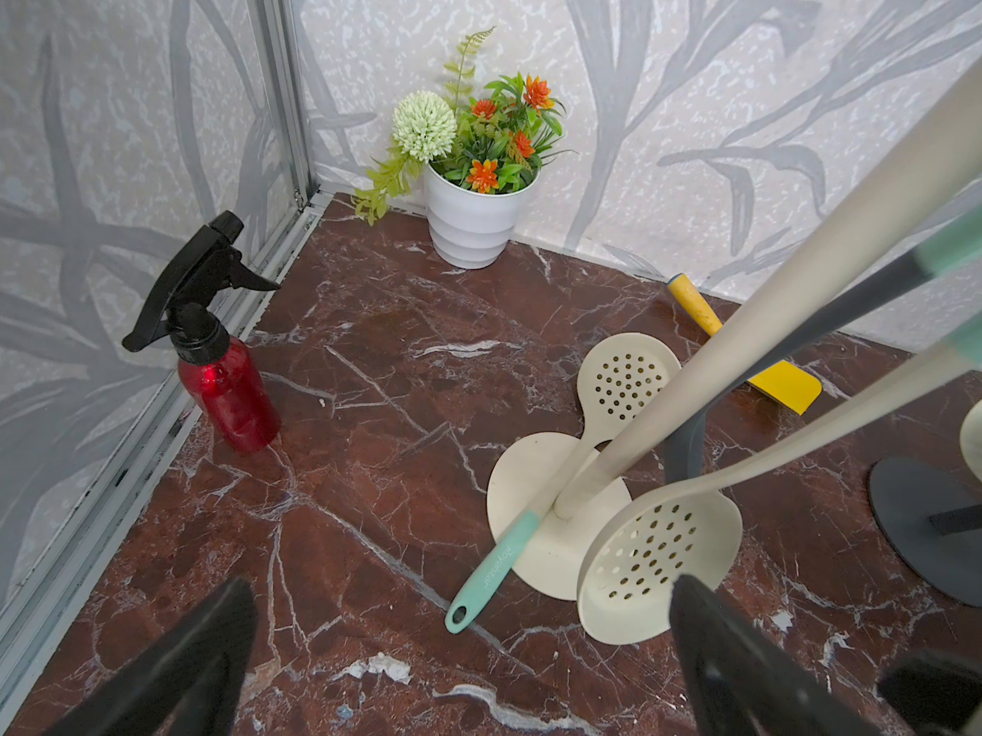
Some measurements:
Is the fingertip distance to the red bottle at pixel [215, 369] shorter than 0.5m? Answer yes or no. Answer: yes
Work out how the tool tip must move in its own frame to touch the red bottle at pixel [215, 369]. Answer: left 0.172m, down 0.043m, forward 0.192m
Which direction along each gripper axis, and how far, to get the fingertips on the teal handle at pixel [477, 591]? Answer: right 0.010m, down 0.203m, forward 0.150m
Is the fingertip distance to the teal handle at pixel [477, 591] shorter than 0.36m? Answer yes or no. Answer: yes
